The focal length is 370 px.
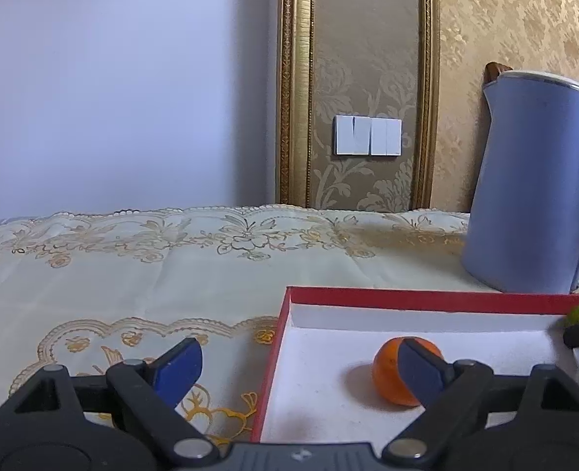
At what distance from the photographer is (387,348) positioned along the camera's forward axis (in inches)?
8.02

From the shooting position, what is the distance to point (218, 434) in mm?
182

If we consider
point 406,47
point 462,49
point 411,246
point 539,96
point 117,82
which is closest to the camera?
point 539,96

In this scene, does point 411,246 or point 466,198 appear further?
point 466,198

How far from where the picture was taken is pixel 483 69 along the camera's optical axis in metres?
0.908

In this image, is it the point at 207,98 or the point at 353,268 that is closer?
the point at 353,268

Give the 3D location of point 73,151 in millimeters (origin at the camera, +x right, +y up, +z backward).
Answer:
(-504, 200, -733)

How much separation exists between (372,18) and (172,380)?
2.852 feet

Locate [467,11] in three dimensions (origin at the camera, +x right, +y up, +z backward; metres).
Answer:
(0.513, 0.668, -0.834)

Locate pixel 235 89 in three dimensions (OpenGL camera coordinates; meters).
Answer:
(-0.125, 0.338, -0.798)

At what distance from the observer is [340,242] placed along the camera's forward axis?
0.455 meters

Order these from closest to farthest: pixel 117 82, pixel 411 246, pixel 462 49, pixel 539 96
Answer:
pixel 539 96, pixel 411 246, pixel 117 82, pixel 462 49

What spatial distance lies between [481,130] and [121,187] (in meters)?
1.010

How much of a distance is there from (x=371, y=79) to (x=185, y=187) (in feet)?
1.647

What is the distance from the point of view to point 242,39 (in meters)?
0.760

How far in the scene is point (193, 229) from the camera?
1.564ft

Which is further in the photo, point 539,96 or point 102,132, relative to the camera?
point 102,132

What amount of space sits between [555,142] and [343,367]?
285mm

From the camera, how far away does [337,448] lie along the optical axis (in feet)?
0.196

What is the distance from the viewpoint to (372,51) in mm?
762

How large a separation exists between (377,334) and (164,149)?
0.697 m

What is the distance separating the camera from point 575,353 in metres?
0.223

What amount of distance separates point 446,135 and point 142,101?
31.33 inches
